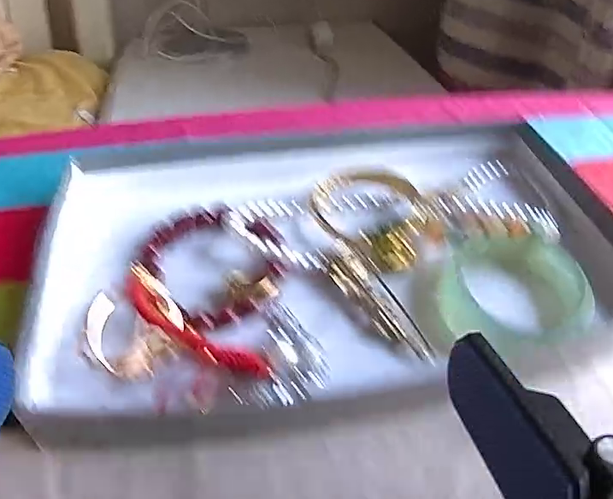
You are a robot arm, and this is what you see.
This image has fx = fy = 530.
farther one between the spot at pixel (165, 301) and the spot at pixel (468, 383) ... The spot at pixel (165, 301)
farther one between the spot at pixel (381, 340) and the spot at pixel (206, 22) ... The spot at pixel (206, 22)
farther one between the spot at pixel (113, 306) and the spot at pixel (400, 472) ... The spot at pixel (113, 306)
